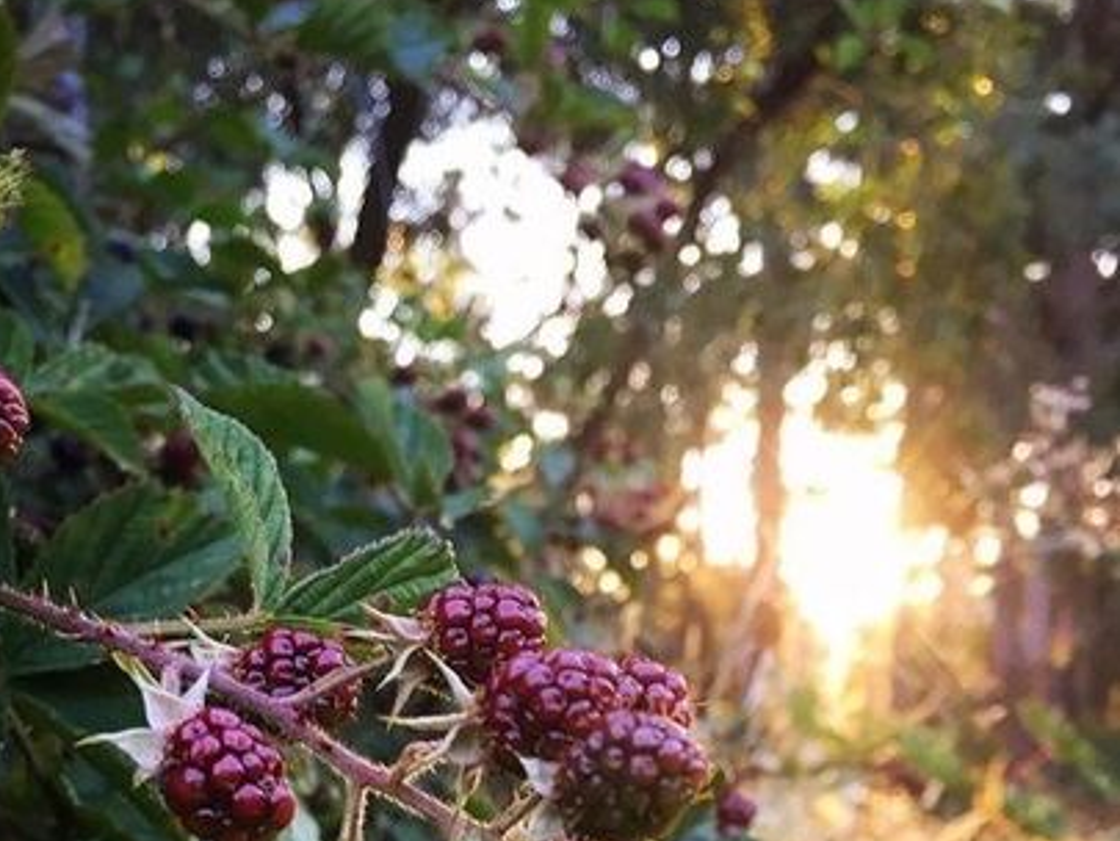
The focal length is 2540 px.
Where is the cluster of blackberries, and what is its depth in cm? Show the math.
Pixel: (573, 715)
Endpoints: (435, 596), (684, 809)
Size in pixels = sqrt((684 - 435)^2 + (809 - 596)^2) = 328 px
Physical size ≈ 4.4 cm
Distance = focal length * physical size / size in pixels = 2540 * 4.4 / 328 = 34.1 cm
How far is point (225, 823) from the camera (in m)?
0.34
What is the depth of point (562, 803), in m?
0.34
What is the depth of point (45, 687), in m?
0.46
